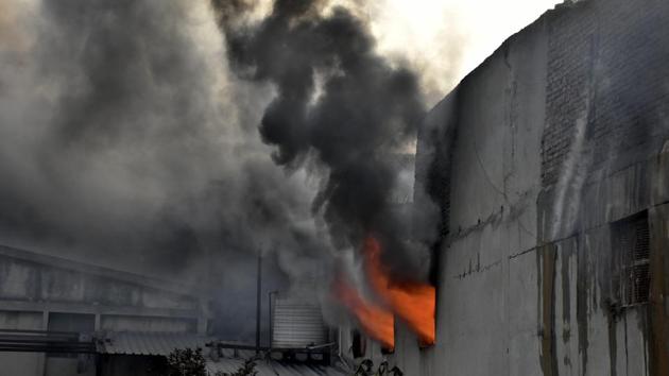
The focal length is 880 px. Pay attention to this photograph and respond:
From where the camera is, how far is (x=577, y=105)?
32.2 ft

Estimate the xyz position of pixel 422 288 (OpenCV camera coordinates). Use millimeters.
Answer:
(1427, 1634, 14352)

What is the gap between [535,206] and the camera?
10414 millimetres

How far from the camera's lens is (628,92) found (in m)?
8.90

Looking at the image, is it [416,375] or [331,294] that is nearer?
[416,375]

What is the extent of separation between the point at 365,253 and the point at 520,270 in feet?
17.2

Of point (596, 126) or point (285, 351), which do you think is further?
point (285, 351)

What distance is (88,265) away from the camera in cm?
2334

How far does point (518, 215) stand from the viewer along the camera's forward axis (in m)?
10.9

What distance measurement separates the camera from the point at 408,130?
15.4 m

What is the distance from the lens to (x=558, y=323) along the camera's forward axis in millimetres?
9633

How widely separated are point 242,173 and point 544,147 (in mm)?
16333

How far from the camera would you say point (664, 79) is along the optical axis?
8.37 meters

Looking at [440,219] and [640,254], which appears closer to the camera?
[640,254]

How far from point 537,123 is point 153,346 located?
14.5m

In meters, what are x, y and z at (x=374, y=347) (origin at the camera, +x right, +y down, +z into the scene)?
(0.82, 3.29, 18.16)

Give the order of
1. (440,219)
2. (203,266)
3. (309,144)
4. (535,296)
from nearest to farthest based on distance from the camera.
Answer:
(535,296) < (440,219) < (309,144) < (203,266)

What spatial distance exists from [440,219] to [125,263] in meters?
13.9

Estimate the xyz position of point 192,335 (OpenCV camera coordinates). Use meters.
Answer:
(-3.84, 3.99, 23.89)

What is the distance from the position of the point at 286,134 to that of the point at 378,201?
9.67ft

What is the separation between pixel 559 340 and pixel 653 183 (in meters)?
2.33

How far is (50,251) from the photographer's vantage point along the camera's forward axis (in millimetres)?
24844

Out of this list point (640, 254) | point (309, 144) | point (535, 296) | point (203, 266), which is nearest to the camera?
point (640, 254)
